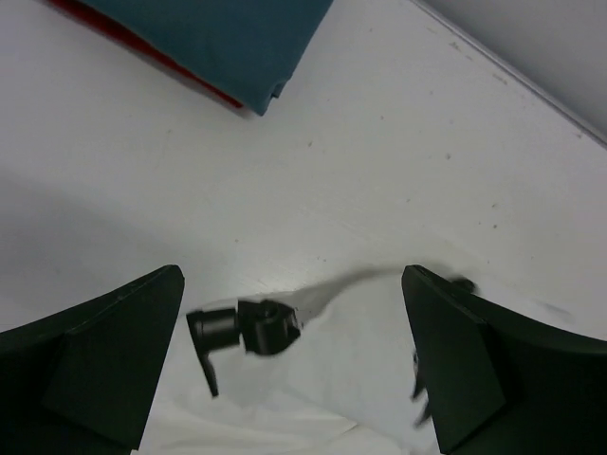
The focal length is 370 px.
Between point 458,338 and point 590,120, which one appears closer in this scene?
point 458,338

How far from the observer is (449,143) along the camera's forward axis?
453 mm

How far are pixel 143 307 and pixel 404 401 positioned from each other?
309 mm

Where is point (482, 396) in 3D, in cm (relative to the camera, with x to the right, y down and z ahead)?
(4.0, 3.7, 8.3)

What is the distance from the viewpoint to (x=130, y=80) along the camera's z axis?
0.347m

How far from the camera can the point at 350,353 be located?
35.0 centimetres

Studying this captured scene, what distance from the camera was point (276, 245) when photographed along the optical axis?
0.374m

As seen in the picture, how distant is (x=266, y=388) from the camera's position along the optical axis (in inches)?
12.70

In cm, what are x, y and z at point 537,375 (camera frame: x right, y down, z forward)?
(4.0, 2.5, 6.3)

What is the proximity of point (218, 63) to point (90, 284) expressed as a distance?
0.223 m

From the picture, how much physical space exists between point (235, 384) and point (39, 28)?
1.185 ft

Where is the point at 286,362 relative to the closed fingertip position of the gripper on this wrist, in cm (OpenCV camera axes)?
(-1.1, 9.7, 17.2)

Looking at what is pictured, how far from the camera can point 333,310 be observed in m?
0.365

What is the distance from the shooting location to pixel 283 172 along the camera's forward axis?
15.12 inches

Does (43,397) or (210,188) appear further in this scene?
(210,188)

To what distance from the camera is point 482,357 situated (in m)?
0.083

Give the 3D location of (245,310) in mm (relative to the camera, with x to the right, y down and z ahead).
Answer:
(-56, 71, 340)

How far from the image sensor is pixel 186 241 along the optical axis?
34.8 centimetres

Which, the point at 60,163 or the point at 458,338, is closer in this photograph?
the point at 458,338

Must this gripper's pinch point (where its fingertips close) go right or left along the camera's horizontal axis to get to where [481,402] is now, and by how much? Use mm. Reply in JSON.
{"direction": "right", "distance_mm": 46}

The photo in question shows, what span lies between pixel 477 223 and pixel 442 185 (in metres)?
0.066

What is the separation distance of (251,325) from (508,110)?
1.419ft

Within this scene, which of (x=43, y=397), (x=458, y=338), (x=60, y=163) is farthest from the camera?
(x=60, y=163)

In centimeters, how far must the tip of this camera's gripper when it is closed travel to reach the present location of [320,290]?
23.8

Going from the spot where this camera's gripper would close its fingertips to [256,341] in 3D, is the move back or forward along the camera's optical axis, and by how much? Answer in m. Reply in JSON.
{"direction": "forward", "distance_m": 0.175}

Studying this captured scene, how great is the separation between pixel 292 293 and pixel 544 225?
35.6 cm

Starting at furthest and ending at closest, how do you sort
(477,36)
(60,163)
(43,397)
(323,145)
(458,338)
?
1. (477,36)
2. (323,145)
3. (60,163)
4. (458,338)
5. (43,397)
